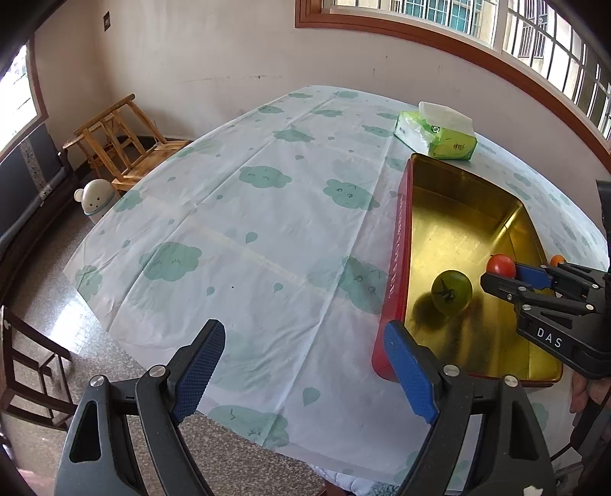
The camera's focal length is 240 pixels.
Find the depth of the point at 359,202. Answer in m. Format: JSON
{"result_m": 0.248}
Find the depth of the point at 375,153. Answer in m. Format: JSON
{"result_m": 0.318}
Find the depth of the point at 459,352. Answer in m. Format: JSON
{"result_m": 0.152}
Find the depth of the point at 422,116. Answer in m. Format: JSON
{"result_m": 0.283}
Find the depth of the point at 501,280. Answer in m. Format: JSON
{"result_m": 0.137}
Find the depth of the point at 319,313. Answer in m. Format: JSON
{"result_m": 0.174}
